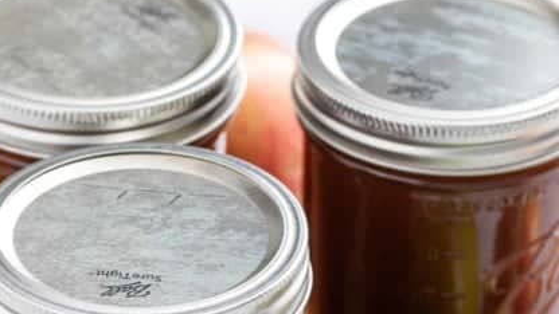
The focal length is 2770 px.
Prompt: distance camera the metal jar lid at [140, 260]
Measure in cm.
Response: About 62.9 cm.

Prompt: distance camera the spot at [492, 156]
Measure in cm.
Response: About 67.3 cm.

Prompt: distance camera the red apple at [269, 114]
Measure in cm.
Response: About 78.2 cm.

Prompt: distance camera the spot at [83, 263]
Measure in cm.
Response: About 62.8 cm.

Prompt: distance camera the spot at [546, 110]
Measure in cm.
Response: About 67.6 cm.

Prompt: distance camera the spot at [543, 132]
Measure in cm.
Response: About 67.7 cm.

